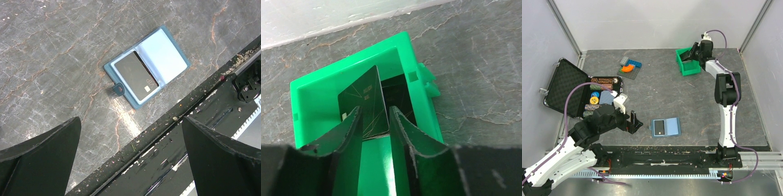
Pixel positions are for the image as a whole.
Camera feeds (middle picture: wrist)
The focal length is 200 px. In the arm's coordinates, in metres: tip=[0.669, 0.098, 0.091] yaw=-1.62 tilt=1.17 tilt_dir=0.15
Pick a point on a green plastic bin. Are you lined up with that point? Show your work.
Green plastic bin: at (318, 109)
Going straight down, the gripper lands at: (383, 112)
Error right in the picture ~ -0.067 m
Error up in the picture ~ 0.005 m
Picture right, in the arm's axes = (cos(yaw), sin(yaw)) = (cos(-1.62), sin(-1.62)) = (-0.049, -0.999)
Picture up, in the arm's axes = (-sin(yaw), cos(yaw)) = (0.999, -0.049)
Move = error right * picture right + error up * picture up = -0.067 * (-0.049, -0.999) + 0.005 * (0.999, -0.049) = (0.008, 0.067) m
New position = tip + move = (0.669, 0.098) + (0.008, 0.067) = (0.677, 0.165) m
Length of the move = sqrt(0.008**2 + 0.067**2) = 0.067 m
Lined up (within 0.02 m)? 0.067 >= 0.02, so no
